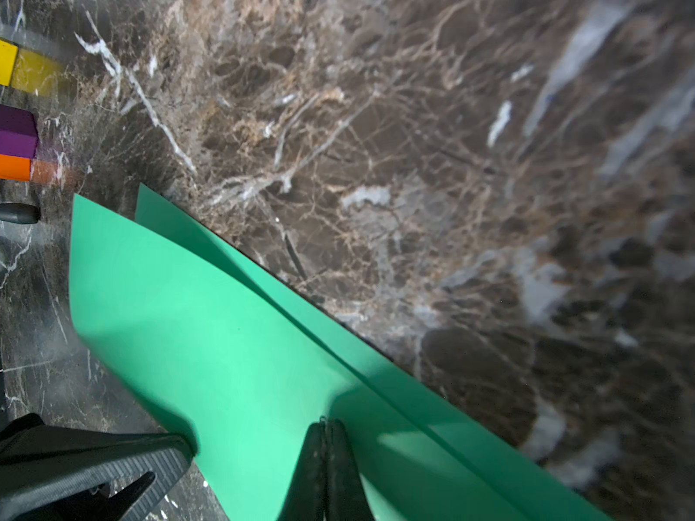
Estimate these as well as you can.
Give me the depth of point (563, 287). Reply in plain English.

Roughly 67 mm.

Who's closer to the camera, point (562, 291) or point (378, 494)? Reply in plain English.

It's point (562, 291).

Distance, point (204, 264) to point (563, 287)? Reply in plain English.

125 mm

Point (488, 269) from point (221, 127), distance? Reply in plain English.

Around 111 mm, point to point.

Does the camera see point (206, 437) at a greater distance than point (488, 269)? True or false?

true

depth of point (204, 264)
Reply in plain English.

About 126 mm.

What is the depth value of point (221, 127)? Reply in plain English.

Close to 118 mm.

